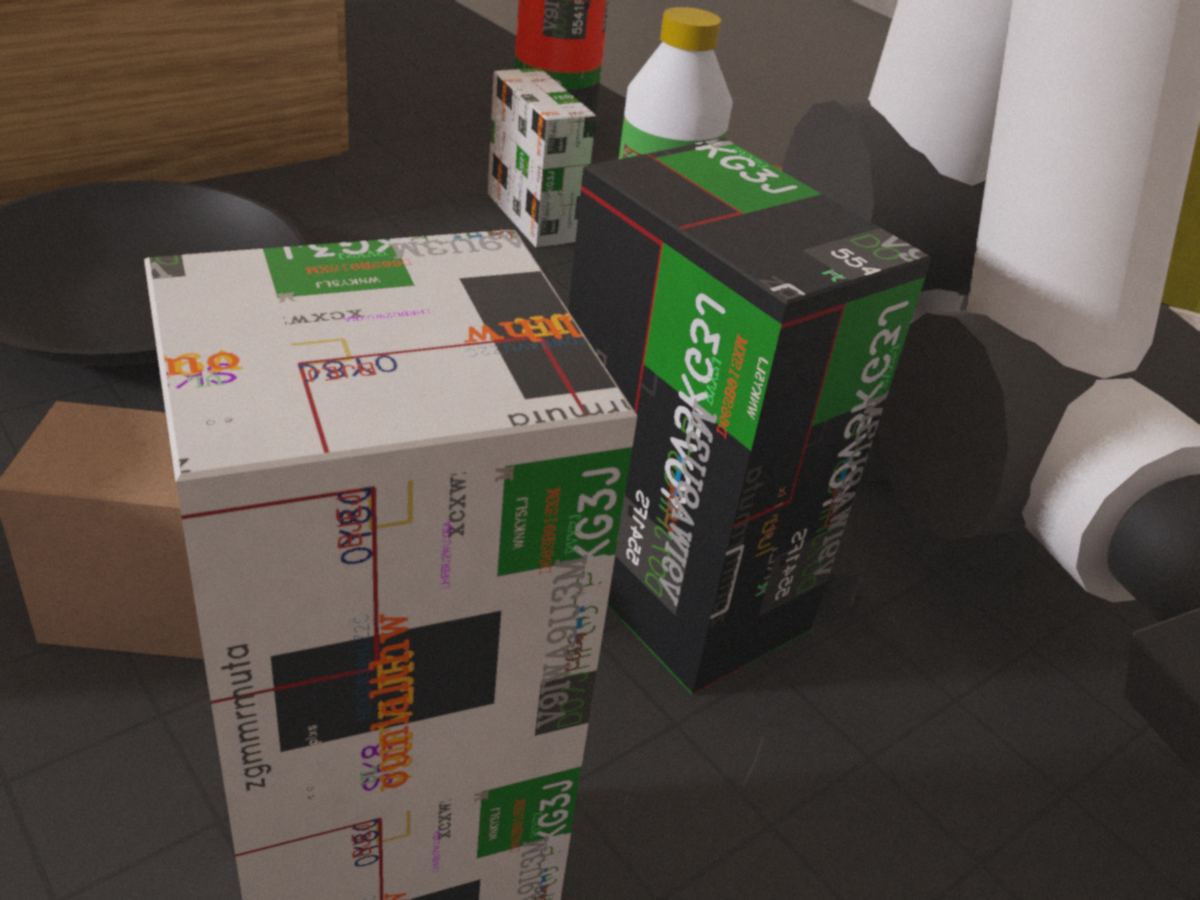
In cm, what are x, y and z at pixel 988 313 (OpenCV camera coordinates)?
(13.7, -4.8, 39.6)

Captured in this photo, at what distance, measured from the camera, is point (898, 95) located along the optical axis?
0.435 meters

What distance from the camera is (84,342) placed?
1.725 feet

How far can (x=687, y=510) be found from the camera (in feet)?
1.212

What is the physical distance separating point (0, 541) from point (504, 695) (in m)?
0.291

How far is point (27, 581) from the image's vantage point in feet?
1.213

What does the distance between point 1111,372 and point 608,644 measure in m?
0.201

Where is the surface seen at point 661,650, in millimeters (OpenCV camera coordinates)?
(22, 73, 409)

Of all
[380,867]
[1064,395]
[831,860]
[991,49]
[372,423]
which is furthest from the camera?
[991,49]

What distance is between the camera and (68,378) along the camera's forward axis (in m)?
0.509

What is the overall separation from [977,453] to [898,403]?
0.171ft

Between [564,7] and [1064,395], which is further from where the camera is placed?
[564,7]

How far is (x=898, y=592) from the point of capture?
45.7 cm

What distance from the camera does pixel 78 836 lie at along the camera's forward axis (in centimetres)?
33.4

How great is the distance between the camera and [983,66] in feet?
1.350

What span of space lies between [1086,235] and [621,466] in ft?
0.795

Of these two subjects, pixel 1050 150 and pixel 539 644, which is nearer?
pixel 539 644

